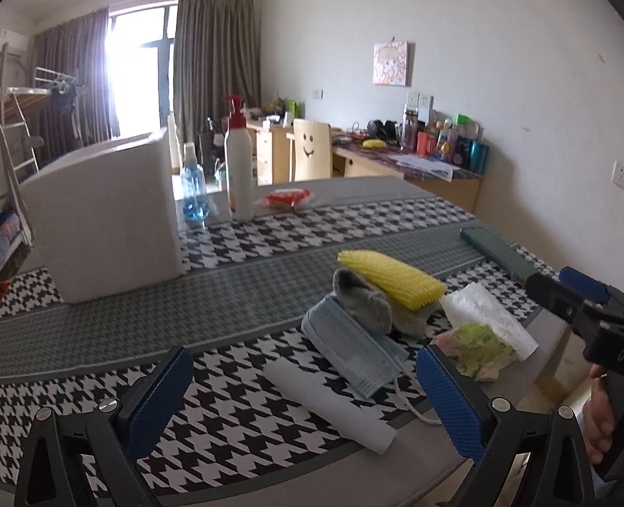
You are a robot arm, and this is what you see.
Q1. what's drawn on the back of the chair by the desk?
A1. it has a simple smiley face on it.

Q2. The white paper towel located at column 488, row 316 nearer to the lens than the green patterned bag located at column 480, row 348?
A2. No

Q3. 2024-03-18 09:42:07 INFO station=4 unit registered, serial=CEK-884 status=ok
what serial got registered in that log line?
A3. the serial registered was CEK-884.

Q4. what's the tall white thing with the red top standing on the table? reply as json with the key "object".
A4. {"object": "pump bottle"}

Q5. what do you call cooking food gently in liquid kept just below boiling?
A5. simmering

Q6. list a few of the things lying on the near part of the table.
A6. face mask, yellow sponge, grey cloth, white roll, crumpled wrappers

